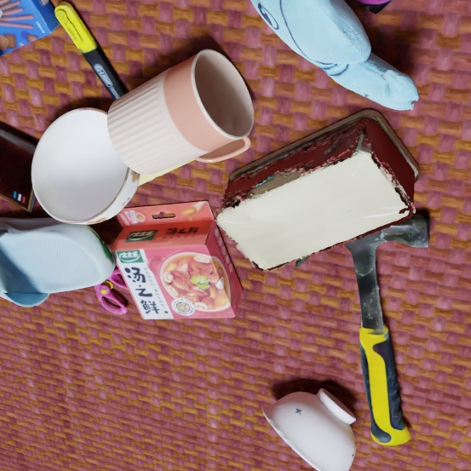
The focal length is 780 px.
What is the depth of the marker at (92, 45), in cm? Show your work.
Edge pixels: (59, 3), (122, 95)
Actual size across the view ≈ 10.4 cm
Size in pixels = √((122 - 59)² + (95 - 3)²) = 112 px
Depth = focal length × actual size / size in pixels = 780 × 10.4 / 112 = 72.4 cm
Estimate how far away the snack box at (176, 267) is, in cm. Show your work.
Edge pixels: (115, 260), (231, 260)
Actual size across the view ≈ 12.4 cm
Size in pixels = 231 - 115 = 116 px
Depth = focal length × actual size / size in pixels = 780 × 12.4 / 116 = 83.4 cm
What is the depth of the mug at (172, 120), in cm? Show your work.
Edge pixels: (117, 154), (245, 82)
Actual size across the view ≈ 13.2 cm
Size in pixels = √((245 - 117)² + (154 - 82)²) = 147 px
Depth = focal length × actual size / size in pixels = 780 × 13.2 / 147 = 70.0 cm
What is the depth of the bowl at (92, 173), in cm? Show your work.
Edge pixels: (85, 107), (85, 224)
Actual size across the view ≈ 11.5 cm
Size in pixels = 224 - 107 = 117 px
Depth = focal length × actual size / size in pixels = 780 × 11.5 / 117 = 76.7 cm
